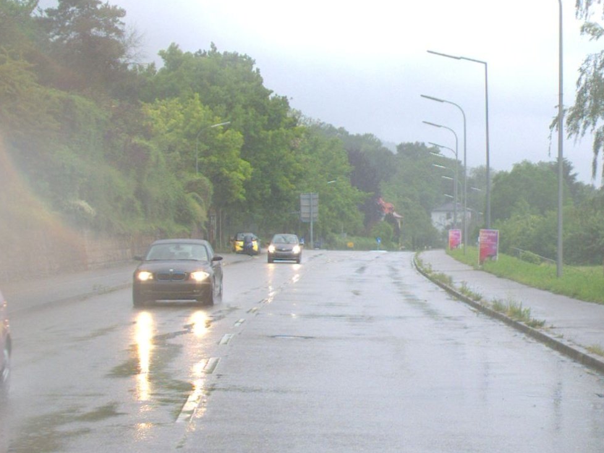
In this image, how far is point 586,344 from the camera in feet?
93.4

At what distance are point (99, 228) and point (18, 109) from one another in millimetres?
28740

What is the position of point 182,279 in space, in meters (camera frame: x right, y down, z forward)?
(-2.53, 1.12, 44.94)

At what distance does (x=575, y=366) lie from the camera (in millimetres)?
26109

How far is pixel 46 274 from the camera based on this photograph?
198 feet

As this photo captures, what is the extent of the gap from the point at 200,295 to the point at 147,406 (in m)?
26.3

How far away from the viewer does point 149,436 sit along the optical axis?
16172mm

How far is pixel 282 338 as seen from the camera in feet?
101

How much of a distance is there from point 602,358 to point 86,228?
147 ft

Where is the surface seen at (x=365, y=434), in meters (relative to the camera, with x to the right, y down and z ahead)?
(0.50, 1.62, 16.56)

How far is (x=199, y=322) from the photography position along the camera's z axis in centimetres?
4505

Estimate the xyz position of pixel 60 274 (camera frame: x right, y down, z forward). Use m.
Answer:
(-7.13, 1.42, 62.60)

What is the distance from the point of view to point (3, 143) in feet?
152

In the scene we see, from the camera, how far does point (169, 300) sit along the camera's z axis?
4673 centimetres

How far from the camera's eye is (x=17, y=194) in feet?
182

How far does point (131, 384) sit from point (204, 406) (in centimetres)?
283
